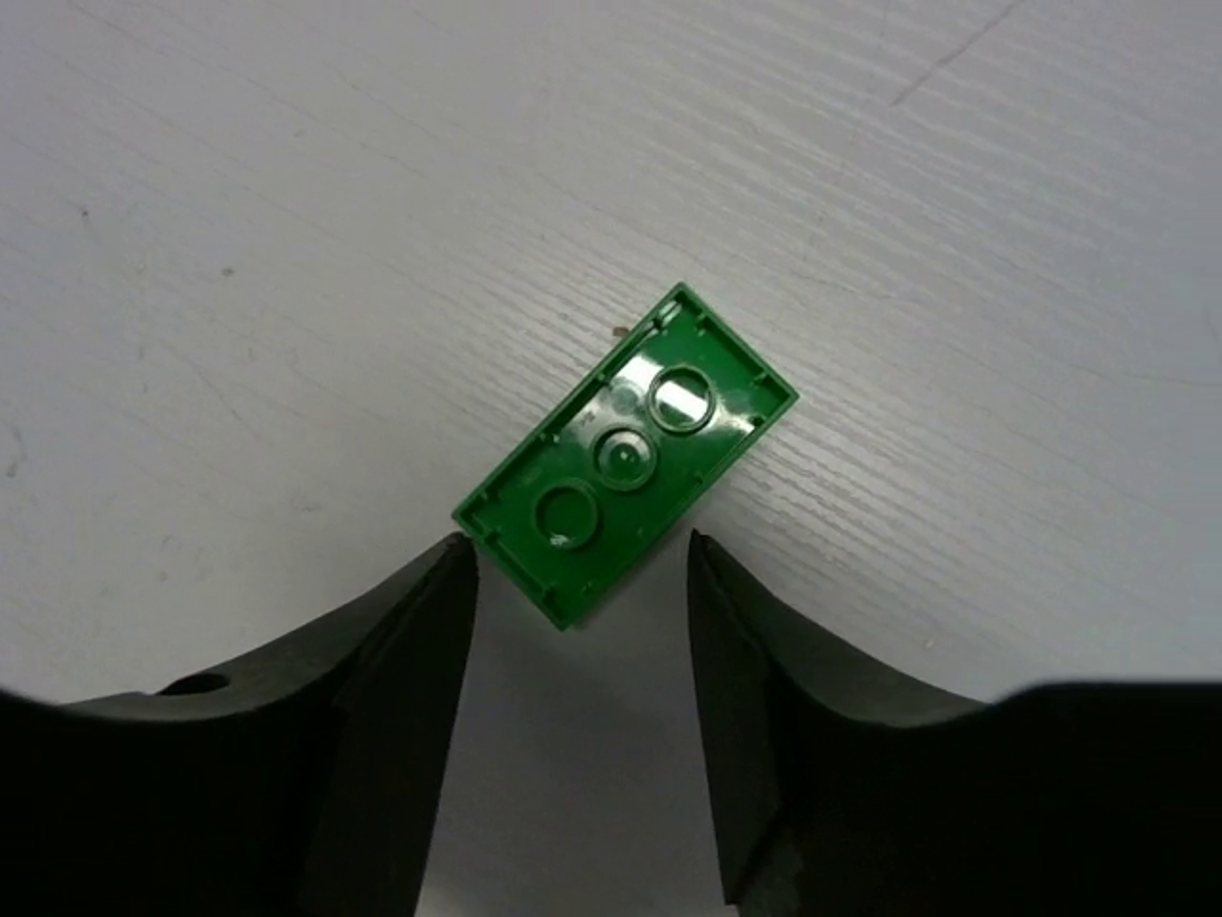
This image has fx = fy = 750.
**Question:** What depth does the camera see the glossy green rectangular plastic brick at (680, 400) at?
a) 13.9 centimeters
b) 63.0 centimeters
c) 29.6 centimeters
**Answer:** a) 13.9 centimeters

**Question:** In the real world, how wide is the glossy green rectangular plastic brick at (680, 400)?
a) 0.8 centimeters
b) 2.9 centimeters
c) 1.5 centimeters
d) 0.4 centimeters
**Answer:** b) 2.9 centimeters

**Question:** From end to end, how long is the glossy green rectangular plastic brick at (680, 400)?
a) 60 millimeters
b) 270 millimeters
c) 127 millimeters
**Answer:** a) 60 millimeters

